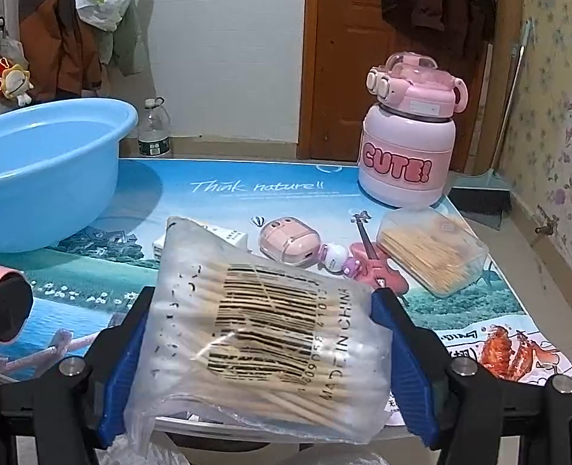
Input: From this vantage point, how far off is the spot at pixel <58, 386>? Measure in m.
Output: 0.06 m
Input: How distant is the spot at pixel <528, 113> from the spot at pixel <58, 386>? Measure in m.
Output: 1.74 m
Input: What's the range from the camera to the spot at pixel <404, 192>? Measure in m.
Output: 0.38 m
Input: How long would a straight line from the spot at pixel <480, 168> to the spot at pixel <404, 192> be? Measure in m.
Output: 1.54 m
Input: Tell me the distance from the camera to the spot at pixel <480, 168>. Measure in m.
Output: 1.63 m
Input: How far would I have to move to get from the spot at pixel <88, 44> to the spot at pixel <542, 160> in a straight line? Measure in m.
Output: 1.82 m
